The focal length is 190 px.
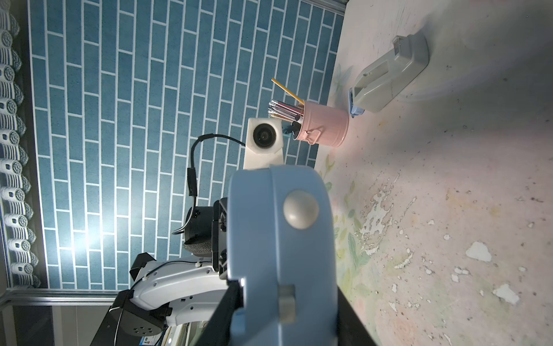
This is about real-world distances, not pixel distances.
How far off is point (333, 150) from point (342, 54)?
0.25 m

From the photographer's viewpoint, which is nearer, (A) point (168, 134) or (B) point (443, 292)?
(B) point (443, 292)

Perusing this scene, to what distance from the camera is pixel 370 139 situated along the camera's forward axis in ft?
1.25

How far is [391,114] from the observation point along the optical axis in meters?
0.33

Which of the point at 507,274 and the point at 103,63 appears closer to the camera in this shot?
the point at 507,274

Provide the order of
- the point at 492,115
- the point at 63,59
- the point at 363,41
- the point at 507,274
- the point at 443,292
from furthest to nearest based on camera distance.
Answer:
the point at 63,59 > the point at 363,41 > the point at 443,292 > the point at 492,115 > the point at 507,274

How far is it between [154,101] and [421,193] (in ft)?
2.23

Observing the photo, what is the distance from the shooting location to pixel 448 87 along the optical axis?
245 millimetres

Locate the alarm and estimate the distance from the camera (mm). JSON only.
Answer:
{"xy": [269, 239], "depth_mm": 69}

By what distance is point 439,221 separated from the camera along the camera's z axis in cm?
23.5

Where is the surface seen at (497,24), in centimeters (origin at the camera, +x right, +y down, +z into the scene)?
(22.9, -15.2, 20.3)

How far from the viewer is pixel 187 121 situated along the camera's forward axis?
598 millimetres

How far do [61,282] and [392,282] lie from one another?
975mm

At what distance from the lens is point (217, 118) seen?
610 millimetres

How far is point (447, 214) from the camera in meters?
0.23

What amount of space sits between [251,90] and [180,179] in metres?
0.35

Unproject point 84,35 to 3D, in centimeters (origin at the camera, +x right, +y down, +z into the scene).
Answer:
(-51.1, -35.3, 51.1)

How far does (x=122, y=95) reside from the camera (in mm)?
554
